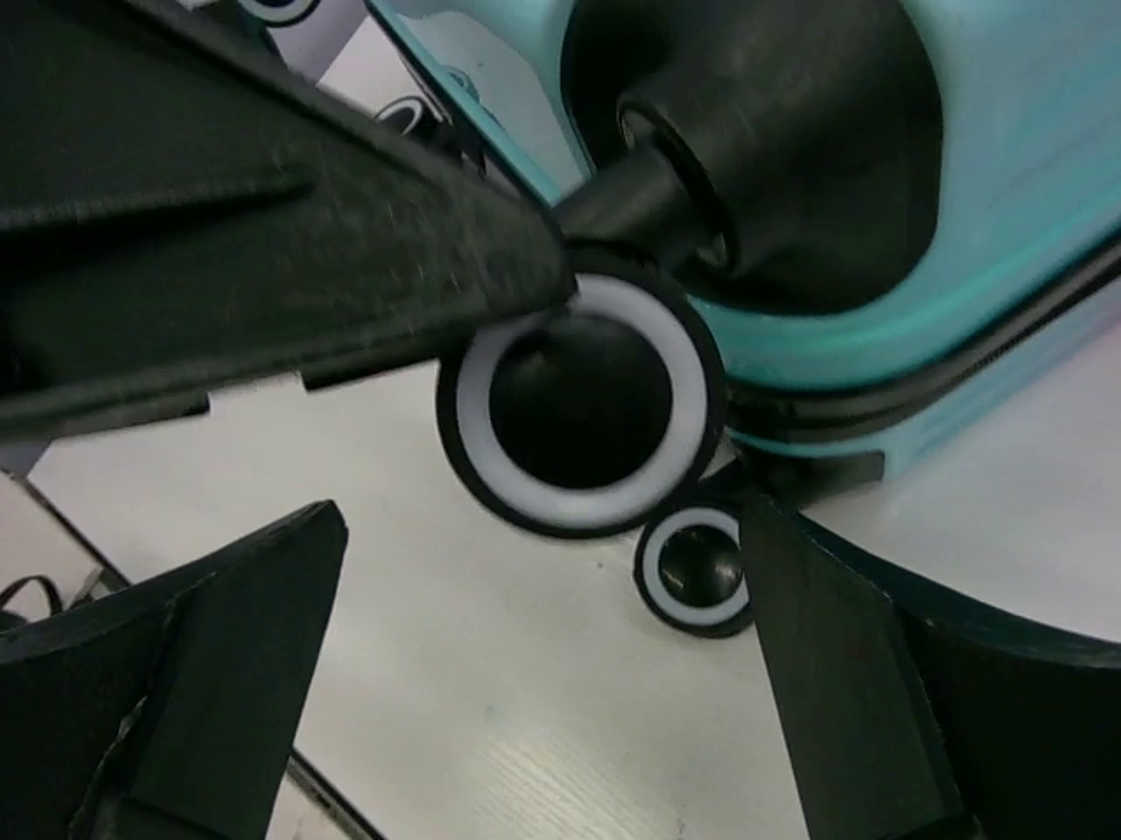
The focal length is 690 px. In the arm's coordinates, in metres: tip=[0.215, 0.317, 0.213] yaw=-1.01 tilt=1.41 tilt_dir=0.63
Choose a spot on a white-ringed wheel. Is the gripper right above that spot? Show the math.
White-ringed wheel: pixel (582, 403)
Where the gripper would land: (532, 521)
Error right in the image: about 0.022 m
Error up in the image: about 0.010 m
Image right, in the arm's axes = (cos(yaw), sin(yaw)) = (cos(-1.01), sin(-1.01)) = (0.532, -0.847)
Image up, in the arm's axes = (-sin(yaw), cos(yaw)) = (0.847, 0.532)
Move = error right * image right + error up * image up = 0.022 * (0.532, -0.847) + 0.010 * (0.847, 0.532) = (0.020, -0.013) m
Goal = tip + move = (0.215, 0.317) + (0.020, -0.013) = (0.235, 0.304) m
Length of the move = sqrt(0.020^2 + (-0.013)^2) = 0.024 m
Lined up (within 0.02 m)? 0.024 >= 0.02, so no
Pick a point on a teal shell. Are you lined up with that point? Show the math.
Teal shell: pixel (1016, 158)
Where the gripper would land: (532, 521)
Error right in the image: about 0.112 m
Error up in the image: about 0.062 m
Image right, in the arm's axes = (cos(yaw), sin(yaw)) = (cos(-1.01), sin(-1.01)) = (0.532, -0.847)
Image up, in the arm's axes = (-sin(yaw), cos(yaw)) = (0.847, 0.532)
Move = error right * image right + error up * image up = 0.112 * (0.532, -0.847) + 0.062 * (0.847, 0.532) = (0.112, -0.062) m
Goal = tip + move = (0.215, 0.317) + (0.112, -0.062) = (0.327, 0.255) m
Length of the move = sqrt(0.112^2 + (-0.062)^2) = 0.128 m
Lined up (within 0.02 m)? 0.128 >= 0.02, so no
